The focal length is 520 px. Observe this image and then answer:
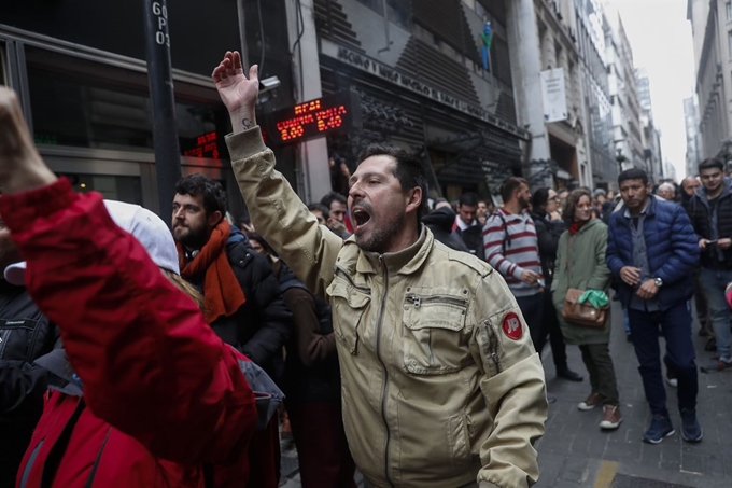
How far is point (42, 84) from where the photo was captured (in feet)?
17.5

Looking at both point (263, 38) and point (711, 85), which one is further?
point (711, 85)

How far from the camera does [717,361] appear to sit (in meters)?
6.00

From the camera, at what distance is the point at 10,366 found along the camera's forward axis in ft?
6.29

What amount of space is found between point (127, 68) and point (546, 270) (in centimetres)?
532

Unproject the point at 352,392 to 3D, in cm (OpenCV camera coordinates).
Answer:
(-6, 61, 214)

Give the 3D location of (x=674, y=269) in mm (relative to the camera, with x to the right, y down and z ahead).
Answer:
(2384, 200, 4027)

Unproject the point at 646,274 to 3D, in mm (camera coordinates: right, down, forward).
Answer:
(2268, 244, 4215)

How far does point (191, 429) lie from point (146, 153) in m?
5.99

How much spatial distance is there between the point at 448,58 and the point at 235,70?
1359cm

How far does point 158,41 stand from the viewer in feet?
10.7

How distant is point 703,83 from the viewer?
251ft

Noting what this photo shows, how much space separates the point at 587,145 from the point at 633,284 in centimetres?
3134

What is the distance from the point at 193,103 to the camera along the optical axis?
23.8 feet

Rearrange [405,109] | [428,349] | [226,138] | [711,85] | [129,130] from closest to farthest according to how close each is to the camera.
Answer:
[428,349] → [226,138] → [129,130] → [405,109] → [711,85]

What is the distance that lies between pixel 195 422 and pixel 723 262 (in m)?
6.17

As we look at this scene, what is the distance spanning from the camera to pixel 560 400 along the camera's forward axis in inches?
210

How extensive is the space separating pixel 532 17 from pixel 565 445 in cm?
2048

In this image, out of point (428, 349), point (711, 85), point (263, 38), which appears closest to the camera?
point (428, 349)

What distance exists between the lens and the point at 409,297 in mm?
1945

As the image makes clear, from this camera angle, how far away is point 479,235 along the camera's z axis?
22.9 ft

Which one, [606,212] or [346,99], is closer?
[346,99]

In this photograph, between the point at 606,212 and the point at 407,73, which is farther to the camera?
the point at 407,73
